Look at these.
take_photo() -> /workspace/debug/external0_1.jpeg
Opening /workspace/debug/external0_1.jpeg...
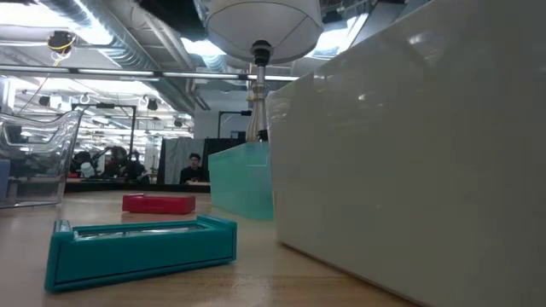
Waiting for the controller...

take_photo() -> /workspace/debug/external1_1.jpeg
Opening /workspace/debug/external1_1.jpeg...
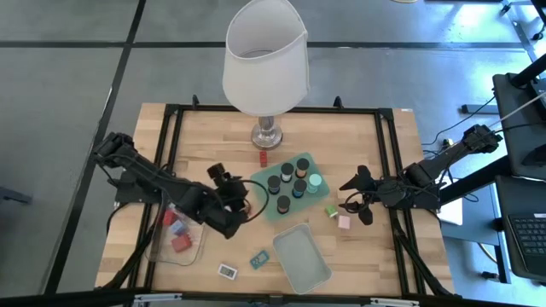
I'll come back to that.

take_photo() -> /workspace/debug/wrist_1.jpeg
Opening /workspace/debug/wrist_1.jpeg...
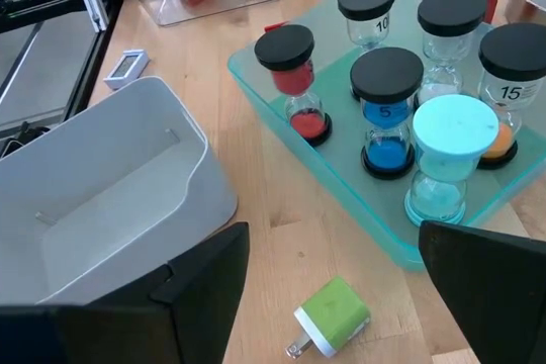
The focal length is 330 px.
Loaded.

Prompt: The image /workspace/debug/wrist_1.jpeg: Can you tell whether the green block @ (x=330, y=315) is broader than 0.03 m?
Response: Yes.

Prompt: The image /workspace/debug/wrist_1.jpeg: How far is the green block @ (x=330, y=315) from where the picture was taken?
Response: The distance from the camera to the green block @ (x=330, y=315) is 0.202 m.

